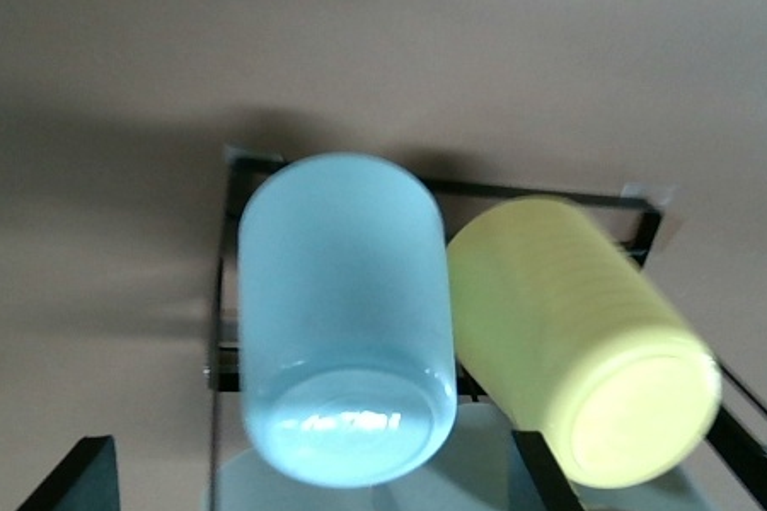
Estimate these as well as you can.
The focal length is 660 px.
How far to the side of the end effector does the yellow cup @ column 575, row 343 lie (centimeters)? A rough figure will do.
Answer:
7 centimeters right
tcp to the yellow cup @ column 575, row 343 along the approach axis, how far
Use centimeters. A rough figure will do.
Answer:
3 centimeters
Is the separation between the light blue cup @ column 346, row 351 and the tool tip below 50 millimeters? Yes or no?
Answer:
yes
